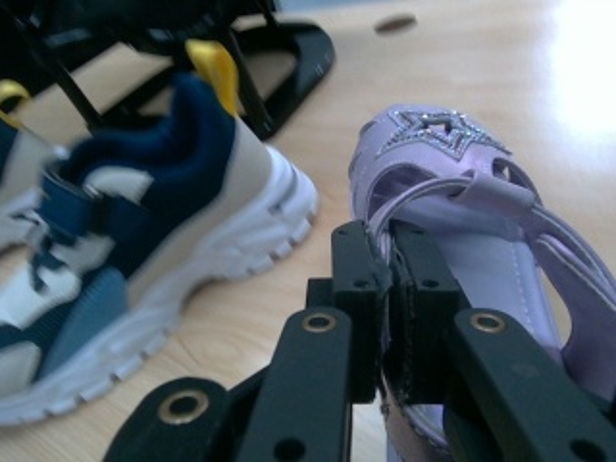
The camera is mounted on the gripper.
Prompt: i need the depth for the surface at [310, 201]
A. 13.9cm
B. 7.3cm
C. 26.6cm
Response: C

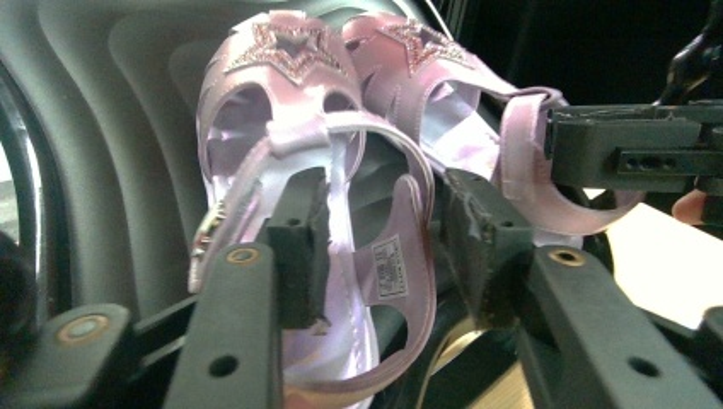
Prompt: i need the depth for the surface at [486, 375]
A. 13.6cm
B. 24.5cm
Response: B

